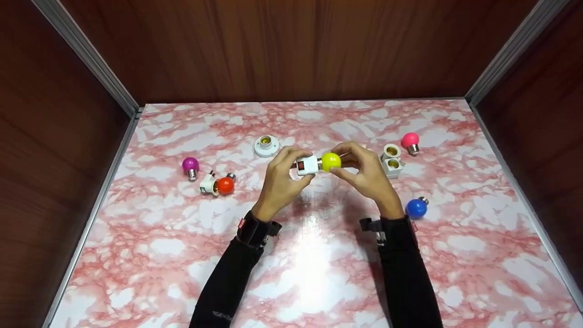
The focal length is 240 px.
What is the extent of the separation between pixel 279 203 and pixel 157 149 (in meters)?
0.48

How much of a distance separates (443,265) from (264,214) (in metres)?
0.43

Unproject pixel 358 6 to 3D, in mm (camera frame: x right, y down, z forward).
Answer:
(180, -402, 604)

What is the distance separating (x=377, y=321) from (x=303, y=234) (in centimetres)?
23.3

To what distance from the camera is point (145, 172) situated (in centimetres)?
69.1

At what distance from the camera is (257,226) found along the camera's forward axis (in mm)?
443

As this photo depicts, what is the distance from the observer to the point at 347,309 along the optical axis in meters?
0.51

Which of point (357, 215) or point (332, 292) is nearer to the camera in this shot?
point (332, 292)

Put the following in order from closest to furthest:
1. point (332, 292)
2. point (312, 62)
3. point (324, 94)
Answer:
point (332, 292) < point (312, 62) < point (324, 94)

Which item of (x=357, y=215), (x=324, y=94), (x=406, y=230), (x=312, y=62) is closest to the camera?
(x=406, y=230)

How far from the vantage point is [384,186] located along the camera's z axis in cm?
46.0

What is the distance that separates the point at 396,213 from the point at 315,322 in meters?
0.28

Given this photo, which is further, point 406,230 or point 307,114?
point 307,114

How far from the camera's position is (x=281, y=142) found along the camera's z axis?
0.73 meters

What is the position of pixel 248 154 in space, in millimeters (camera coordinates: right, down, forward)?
(-116, -34, 715)

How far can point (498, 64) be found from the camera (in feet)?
2.35

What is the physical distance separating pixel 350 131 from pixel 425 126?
9.42 inches

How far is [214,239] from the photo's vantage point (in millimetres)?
590

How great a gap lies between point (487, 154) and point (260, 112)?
691 mm

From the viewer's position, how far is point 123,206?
0.64 meters

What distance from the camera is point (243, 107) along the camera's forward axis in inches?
32.23

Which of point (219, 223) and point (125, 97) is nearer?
point (219, 223)

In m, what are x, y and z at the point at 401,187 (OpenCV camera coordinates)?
(0.308, 0.058, 0.647)
